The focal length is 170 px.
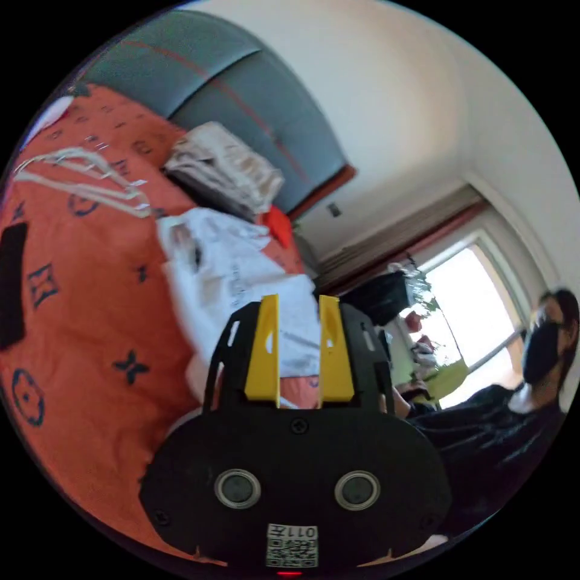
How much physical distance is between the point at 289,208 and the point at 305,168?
1.091 ft

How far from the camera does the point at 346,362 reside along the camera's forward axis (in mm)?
73

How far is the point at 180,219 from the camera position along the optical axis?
35.5cm

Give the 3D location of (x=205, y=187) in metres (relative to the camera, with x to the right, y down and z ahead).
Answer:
(-0.290, -0.353, 0.451)

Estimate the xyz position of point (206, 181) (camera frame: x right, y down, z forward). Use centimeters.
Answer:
(-27.8, -36.2, 43.2)

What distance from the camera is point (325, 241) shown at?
6.687 feet

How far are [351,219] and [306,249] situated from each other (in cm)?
67.7

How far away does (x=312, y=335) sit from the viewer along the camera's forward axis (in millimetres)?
719

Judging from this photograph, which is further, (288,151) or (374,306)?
(374,306)

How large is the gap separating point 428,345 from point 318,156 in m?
2.065

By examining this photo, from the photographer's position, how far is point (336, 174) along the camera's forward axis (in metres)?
1.117

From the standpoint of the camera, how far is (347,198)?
1.569m

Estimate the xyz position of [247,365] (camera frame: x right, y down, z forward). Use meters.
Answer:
(-0.021, 0.033, 0.072)

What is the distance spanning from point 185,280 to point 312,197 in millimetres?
1205

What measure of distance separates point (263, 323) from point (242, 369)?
0.030 metres

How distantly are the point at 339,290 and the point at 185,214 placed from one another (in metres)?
1.853

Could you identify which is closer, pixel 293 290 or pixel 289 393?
pixel 289 393

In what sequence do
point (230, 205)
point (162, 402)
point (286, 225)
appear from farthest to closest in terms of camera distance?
point (286, 225) → point (230, 205) → point (162, 402)

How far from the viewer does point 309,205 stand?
1.232 m

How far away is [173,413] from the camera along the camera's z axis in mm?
189

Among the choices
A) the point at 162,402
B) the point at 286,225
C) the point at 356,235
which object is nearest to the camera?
the point at 162,402

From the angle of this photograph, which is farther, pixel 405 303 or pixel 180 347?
pixel 405 303

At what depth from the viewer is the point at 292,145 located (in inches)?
33.29
